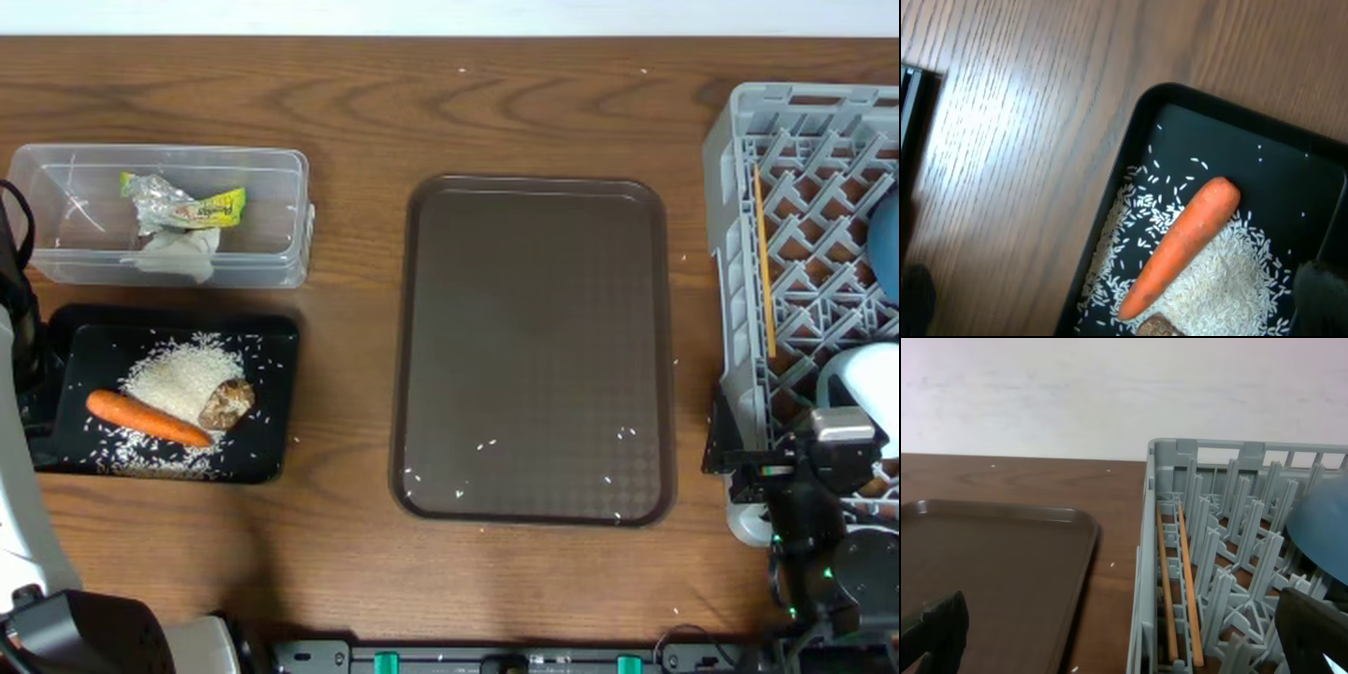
Q: After going 40 centimeters forward, am I still short of the black tray near (1267, 130)?
[A] Yes
[B] No
A: B
Q: how much distance between gripper fingers and the smooth orange carrot near (1181, 247)
[A] 9.1 centimeters
[B] 19.9 centimeters
A: B
Q: How far laterally do the gripper fingers have to travel to be aligned with the black tray near (1267, 130)?
[A] right by 11.4 centimeters
[B] left by 11.4 centimeters
A: A
